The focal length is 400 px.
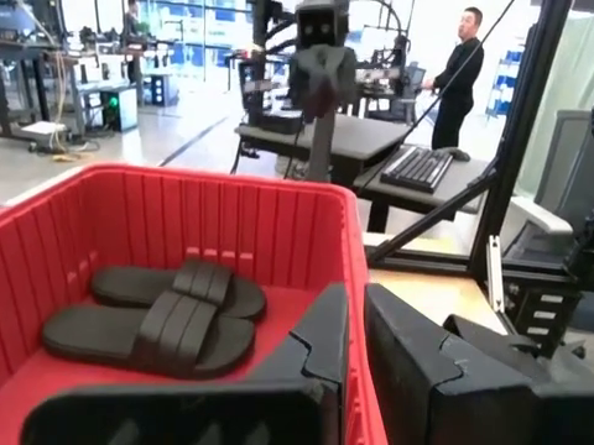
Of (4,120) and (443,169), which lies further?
(4,120)

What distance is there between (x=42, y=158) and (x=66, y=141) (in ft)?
1.548

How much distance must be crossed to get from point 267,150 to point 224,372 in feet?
2.817

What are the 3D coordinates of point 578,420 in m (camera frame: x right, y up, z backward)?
(0.026, -0.018, -0.035)

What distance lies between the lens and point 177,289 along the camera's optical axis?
576 millimetres

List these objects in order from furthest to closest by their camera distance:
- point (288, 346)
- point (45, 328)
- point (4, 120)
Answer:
point (4, 120) > point (45, 328) > point (288, 346)

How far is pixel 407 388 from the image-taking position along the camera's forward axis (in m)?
0.069

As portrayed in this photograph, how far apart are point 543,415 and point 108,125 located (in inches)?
198.26

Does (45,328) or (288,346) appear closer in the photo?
(288,346)

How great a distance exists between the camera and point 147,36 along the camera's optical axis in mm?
5081

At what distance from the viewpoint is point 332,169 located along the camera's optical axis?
1172 mm

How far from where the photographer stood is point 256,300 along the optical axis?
0.614 m

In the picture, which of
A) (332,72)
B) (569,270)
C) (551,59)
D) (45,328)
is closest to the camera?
(332,72)

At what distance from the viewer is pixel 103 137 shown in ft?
13.901

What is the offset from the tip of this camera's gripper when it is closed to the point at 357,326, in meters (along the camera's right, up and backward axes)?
(0.037, -0.072, -0.241)

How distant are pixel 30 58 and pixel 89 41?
2.722ft

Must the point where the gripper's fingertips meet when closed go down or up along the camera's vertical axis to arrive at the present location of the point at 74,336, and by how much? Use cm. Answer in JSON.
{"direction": "down", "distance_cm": 12.5}

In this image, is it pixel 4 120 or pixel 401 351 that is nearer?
pixel 401 351

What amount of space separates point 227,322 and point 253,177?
22.7 centimetres

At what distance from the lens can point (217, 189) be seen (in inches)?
25.11

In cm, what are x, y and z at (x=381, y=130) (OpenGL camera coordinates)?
(30.9, 33.5, -144.5)

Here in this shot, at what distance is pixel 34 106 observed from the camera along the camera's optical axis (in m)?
4.056

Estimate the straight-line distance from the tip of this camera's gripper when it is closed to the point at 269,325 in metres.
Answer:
0.520

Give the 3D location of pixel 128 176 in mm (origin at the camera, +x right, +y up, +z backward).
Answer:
(-263, 72, -637)

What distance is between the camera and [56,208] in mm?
554

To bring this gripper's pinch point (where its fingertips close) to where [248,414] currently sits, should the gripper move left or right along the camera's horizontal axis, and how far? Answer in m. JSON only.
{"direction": "left", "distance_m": 0.020}

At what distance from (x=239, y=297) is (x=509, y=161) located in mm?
536
